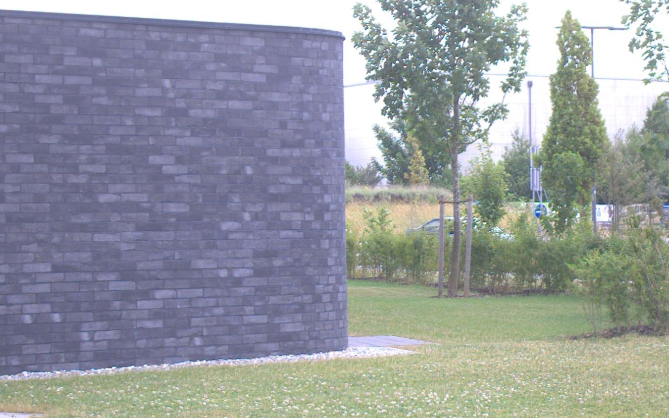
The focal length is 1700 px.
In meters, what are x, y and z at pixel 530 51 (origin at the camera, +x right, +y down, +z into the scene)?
(2.87, -2.29, 24.80)

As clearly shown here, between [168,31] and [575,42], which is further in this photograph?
[575,42]

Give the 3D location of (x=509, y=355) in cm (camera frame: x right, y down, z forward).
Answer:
(155, 128, 1492)

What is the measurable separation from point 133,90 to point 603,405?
5182 millimetres

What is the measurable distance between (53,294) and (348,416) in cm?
392

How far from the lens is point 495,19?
2442 cm

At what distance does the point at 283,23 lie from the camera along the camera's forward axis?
1490 cm

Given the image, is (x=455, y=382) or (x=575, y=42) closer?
(x=455, y=382)

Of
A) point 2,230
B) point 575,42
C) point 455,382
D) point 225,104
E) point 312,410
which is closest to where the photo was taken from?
point 312,410

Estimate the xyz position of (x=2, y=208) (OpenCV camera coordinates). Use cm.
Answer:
(-264, -1, 1358)

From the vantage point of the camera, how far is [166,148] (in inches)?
564

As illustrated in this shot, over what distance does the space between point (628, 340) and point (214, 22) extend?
487cm

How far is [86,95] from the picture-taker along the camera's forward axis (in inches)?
549

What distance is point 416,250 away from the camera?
2944 centimetres

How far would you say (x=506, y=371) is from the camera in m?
13.4

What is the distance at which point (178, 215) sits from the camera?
14.4 metres

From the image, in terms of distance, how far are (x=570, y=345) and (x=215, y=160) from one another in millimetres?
3816

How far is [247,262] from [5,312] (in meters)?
2.20

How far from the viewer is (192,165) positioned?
47.4 feet

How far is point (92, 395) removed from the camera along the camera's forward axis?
12.1 metres

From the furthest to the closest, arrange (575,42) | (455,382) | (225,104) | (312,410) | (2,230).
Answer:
(575,42)
(225,104)
(2,230)
(455,382)
(312,410)

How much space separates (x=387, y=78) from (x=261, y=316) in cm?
1020
